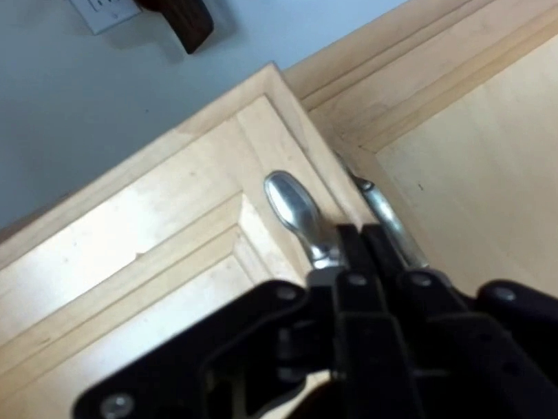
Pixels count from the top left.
Need the closer of the point at (553, 224) and the point at (12, 37) to the camera. Return JSON. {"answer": "point at (553, 224)"}
Which sits further from the lens, the point at (457, 190) or the point at (151, 45)? Return JSON. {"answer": "point at (151, 45)"}
Identify whichever of the point at (204, 58) and the point at (422, 54) lies farther from the camera. Return JSON. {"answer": "point at (204, 58)"}
What's the depth of the point at (462, 197) in this frame, in inches? Return JSON. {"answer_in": 14.3}
